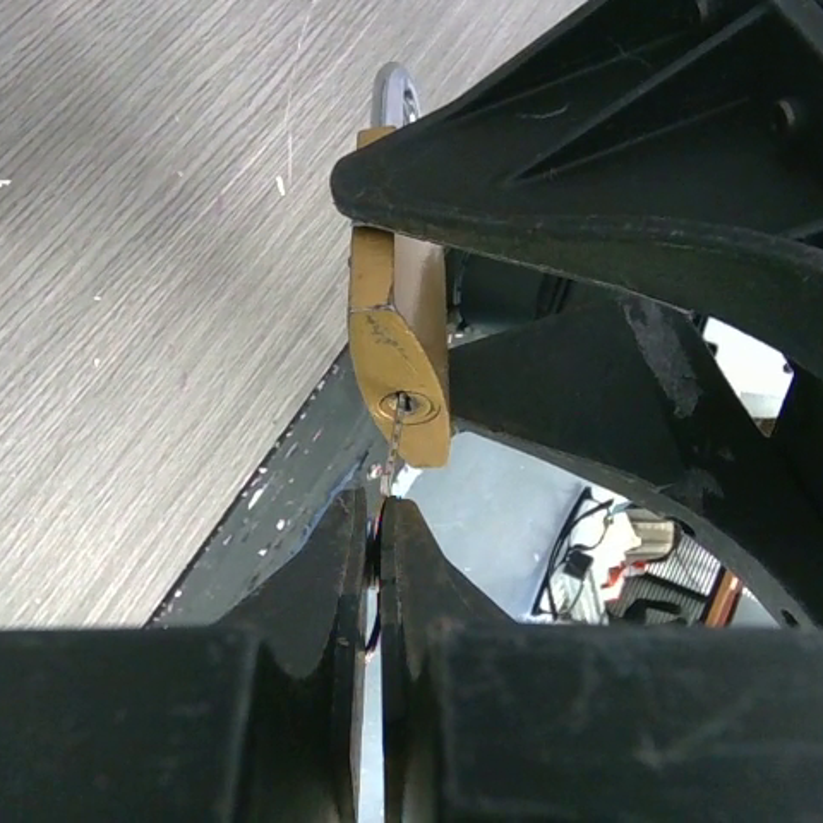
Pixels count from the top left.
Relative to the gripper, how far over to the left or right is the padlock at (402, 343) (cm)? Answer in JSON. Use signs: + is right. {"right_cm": 0.7}
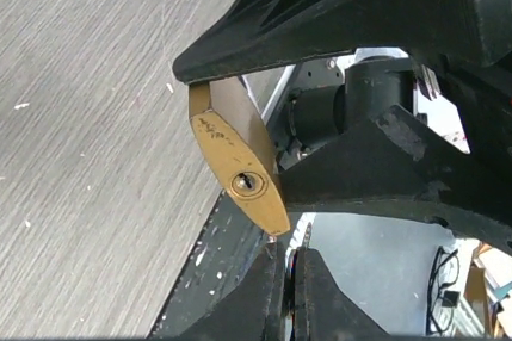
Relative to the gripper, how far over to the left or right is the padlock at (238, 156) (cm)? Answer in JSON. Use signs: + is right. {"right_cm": -1.7}
